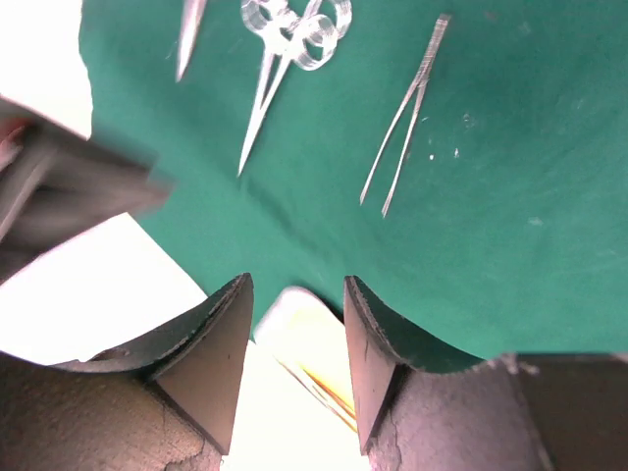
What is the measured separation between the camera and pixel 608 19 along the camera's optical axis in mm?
175

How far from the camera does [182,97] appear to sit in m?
0.368

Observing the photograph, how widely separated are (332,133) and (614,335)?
0.234 m

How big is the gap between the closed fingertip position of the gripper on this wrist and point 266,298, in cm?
31.7

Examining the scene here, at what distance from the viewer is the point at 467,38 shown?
0.211 meters

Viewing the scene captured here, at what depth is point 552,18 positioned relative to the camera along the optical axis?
0.612 feet

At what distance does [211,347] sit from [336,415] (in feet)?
1.535

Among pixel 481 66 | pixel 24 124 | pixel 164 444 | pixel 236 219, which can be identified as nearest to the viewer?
pixel 164 444

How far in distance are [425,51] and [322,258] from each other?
19.7cm

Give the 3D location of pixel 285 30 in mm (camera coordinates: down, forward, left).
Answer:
(-148, 272, 19)

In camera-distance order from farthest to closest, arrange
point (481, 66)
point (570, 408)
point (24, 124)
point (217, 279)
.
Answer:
point (217, 279), point (481, 66), point (24, 124), point (570, 408)

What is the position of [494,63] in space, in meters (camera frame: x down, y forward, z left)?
(-0.097, 0.210, -0.100)

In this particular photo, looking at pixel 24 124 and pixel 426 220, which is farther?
pixel 426 220

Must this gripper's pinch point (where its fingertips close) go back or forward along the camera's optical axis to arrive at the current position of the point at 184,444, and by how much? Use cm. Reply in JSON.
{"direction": "back", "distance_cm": 7.6}

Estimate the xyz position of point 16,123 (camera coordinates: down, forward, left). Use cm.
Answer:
(-4.8, 15.5, 12.1)

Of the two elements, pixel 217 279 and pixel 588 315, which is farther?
pixel 217 279

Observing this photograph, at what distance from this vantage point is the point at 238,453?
57.7 cm

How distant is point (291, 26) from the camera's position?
10.53 inches

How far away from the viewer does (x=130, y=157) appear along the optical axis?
19.9 cm

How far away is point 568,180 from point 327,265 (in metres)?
0.207

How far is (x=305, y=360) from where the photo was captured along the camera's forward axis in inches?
18.85

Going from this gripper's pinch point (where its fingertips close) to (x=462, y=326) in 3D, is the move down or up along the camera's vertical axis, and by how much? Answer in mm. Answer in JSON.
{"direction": "down", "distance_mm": 53}

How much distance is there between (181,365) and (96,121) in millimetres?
512

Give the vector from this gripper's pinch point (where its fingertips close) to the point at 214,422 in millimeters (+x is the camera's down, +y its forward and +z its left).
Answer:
(27, -56, 19)

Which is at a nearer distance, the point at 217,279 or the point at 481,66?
the point at 481,66

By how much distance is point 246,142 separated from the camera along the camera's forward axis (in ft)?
1.146

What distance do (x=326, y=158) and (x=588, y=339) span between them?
0.225m
